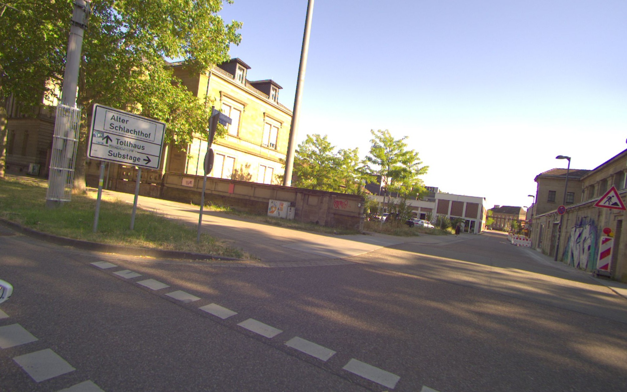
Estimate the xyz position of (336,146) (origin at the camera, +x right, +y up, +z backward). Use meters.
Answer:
(1.65, 4.33, -24.71)

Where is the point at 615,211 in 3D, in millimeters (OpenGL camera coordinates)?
(11355, -256, -12190)

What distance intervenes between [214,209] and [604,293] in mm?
16157

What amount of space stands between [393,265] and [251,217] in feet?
27.9

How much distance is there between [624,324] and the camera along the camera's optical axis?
5568 millimetres

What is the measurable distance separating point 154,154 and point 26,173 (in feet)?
104

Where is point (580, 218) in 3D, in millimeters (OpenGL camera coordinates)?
(14209, -713, -17243)

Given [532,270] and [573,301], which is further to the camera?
[532,270]

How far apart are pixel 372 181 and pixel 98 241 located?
25.3 m

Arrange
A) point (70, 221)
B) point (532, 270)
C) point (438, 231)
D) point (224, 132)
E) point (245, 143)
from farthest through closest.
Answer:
point (438, 231)
point (245, 143)
point (224, 132)
point (532, 270)
point (70, 221)

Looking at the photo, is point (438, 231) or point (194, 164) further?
point (438, 231)

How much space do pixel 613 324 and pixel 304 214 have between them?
12030 mm

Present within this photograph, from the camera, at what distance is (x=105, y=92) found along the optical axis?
16.6 metres

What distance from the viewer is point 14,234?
7.42 metres

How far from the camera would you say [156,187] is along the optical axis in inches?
846

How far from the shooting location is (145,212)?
12.3 meters

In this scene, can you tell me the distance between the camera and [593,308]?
20.8ft

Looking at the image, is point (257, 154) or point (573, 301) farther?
point (257, 154)

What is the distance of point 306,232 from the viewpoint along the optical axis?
12.2 meters

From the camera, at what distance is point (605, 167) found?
2840cm

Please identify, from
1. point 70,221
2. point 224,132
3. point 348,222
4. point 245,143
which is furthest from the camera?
point 245,143

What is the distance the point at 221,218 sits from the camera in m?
13.6

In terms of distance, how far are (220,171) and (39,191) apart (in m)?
11.8
